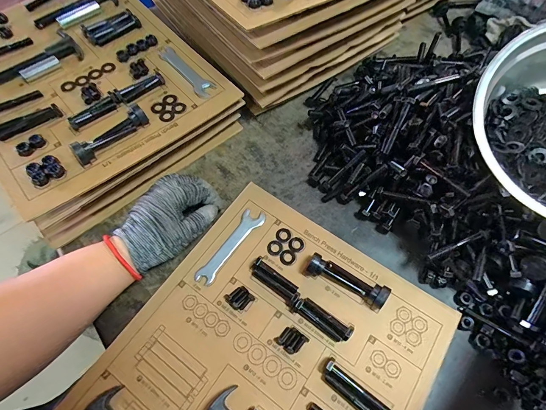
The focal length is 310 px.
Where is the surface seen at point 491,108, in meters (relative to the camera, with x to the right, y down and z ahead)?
(0.237, -0.104, 0.336)

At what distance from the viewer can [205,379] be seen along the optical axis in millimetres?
327

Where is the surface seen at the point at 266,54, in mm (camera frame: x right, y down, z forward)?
(-9, -196, 405)

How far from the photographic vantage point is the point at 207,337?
1.132 ft

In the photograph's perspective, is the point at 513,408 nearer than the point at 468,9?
Yes

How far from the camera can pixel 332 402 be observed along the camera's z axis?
0.319 meters

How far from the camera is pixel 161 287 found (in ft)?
1.197

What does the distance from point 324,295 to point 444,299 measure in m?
0.145

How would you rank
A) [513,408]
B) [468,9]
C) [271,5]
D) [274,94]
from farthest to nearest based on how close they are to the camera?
1. [468,9]
2. [274,94]
3. [271,5]
4. [513,408]

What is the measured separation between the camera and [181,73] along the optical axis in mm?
444

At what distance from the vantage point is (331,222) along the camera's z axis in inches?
16.23

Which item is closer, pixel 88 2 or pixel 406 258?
pixel 406 258

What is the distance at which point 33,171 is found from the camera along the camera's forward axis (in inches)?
13.93

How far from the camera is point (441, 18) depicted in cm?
60.1

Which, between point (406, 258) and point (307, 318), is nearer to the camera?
point (307, 318)

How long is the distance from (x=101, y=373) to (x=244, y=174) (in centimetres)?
28.8

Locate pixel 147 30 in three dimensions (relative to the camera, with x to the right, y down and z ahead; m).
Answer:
(-0.193, -0.268, 0.478)

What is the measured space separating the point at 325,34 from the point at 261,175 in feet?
0.741

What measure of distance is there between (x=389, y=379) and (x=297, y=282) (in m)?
0.137

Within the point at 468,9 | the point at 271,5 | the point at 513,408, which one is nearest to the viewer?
the point at 513,408

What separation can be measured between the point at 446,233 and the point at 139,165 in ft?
1.239

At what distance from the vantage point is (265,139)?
47.5cm

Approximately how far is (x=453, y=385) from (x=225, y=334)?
0.249 m
